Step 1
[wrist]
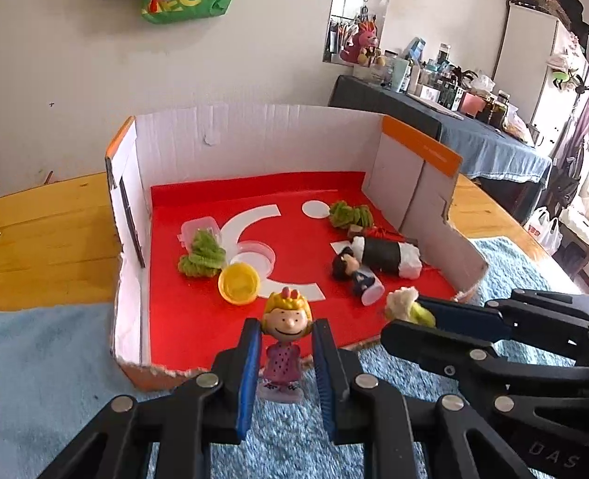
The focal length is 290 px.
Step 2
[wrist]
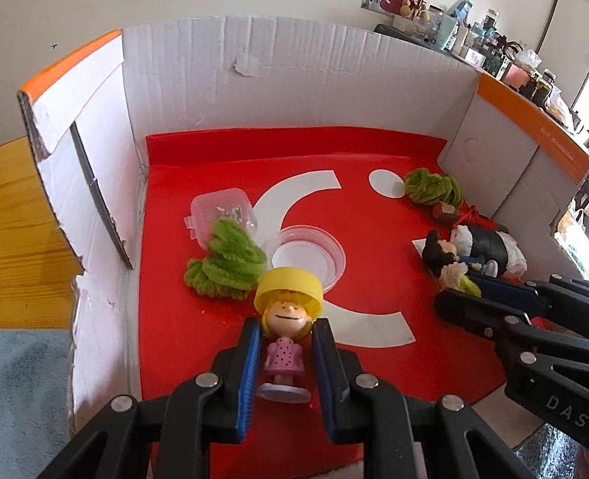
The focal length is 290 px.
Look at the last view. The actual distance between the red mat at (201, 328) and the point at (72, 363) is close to 3 in.
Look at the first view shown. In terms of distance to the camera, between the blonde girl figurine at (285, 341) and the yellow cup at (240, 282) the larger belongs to the yellow cup.
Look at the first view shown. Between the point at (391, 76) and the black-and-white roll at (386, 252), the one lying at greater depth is the point at (391, 76).
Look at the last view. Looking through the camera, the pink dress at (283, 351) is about 4 in away.
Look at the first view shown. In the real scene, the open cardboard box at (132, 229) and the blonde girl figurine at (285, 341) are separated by 6 in, point to point.
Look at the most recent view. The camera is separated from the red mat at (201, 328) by 5 in.
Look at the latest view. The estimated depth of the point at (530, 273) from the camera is 7 in.
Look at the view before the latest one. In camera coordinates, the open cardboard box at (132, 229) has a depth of 8 in.
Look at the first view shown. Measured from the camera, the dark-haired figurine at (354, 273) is 9 in away.
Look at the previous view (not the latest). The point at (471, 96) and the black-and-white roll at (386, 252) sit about 57 in from each other.
